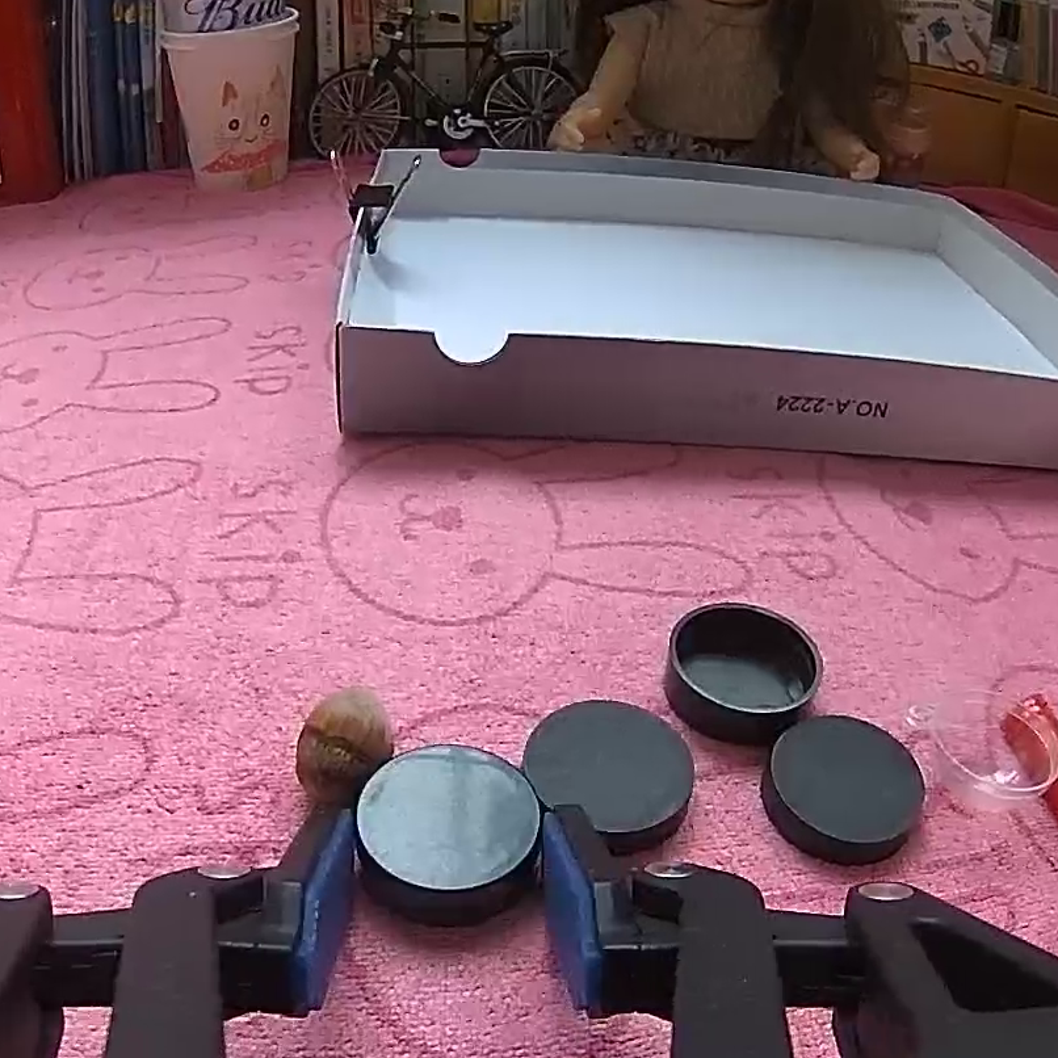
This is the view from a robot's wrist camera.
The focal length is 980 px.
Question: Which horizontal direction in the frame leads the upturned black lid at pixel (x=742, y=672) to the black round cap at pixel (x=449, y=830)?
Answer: Left

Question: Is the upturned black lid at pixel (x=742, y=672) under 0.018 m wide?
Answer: Nope

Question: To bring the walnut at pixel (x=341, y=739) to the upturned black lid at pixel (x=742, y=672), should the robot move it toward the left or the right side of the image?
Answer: Right

